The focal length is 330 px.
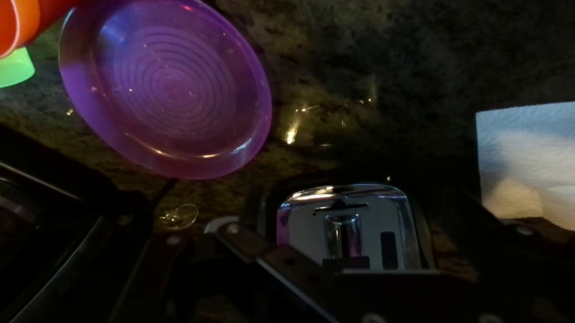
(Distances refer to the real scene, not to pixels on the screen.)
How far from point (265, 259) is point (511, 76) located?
29.9 centimetres

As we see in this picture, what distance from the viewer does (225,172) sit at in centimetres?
33.4

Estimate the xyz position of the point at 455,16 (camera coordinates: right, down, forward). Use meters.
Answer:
(0.130, -0.115, 0.259)

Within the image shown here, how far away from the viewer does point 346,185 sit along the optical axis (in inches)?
13.04

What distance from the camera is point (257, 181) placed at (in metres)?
0.387

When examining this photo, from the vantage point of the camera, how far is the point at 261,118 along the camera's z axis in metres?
0.305

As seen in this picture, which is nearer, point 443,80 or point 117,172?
point 443,80

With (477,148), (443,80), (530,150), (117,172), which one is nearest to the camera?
(443,80)

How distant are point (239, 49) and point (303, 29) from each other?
0.055 metres

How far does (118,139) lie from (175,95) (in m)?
0.082

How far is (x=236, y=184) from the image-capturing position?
392 mm

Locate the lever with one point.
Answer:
(346,263)

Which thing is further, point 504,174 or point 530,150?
point 504,174

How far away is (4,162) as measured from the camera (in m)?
0.337

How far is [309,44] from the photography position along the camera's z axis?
10.98 inches

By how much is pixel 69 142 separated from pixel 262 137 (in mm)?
226

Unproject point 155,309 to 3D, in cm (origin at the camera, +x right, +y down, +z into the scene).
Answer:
(-3.2, 3.6, 8.0)

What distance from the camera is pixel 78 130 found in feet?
1.153
